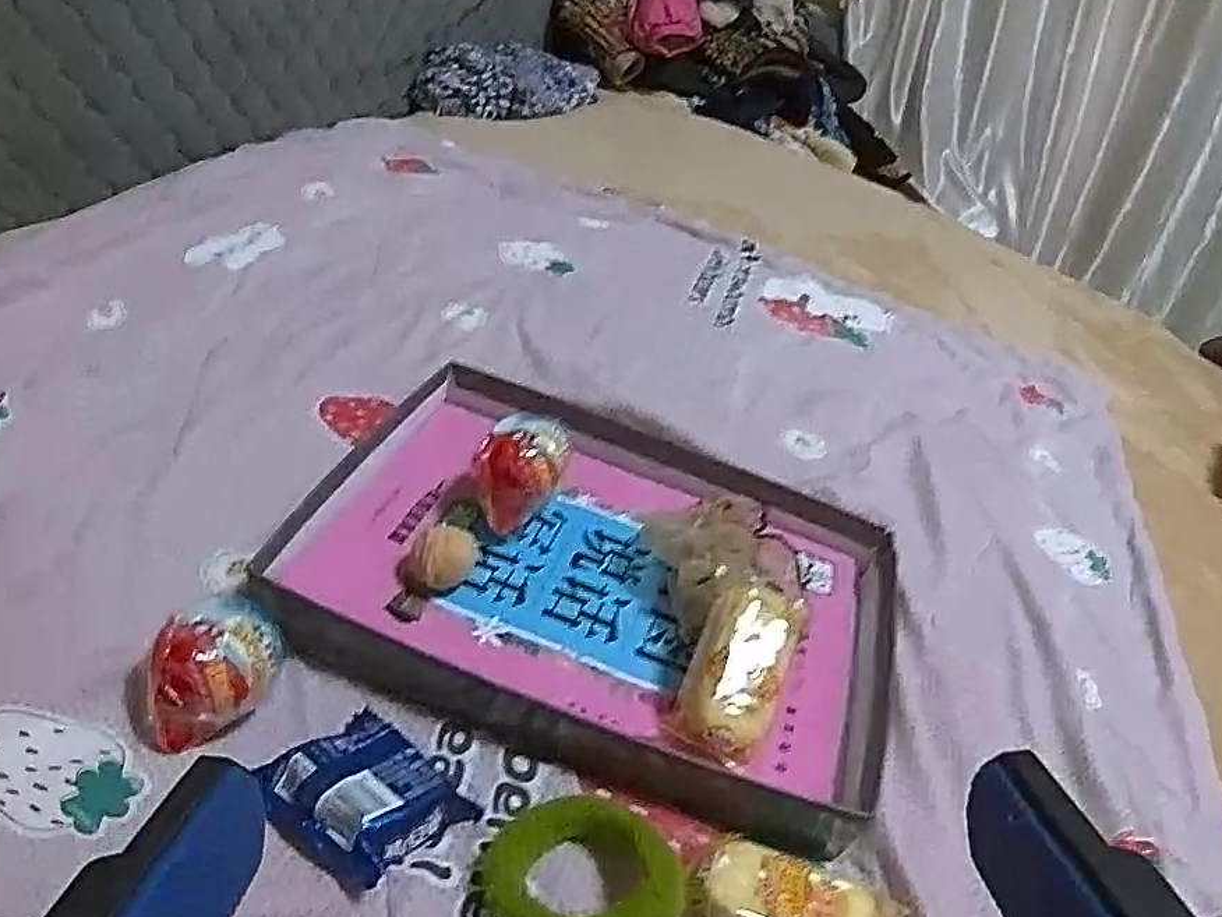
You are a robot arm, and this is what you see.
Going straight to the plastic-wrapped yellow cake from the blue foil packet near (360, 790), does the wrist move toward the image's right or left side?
Right.
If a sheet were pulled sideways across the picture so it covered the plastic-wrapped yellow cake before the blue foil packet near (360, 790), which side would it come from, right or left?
Right.
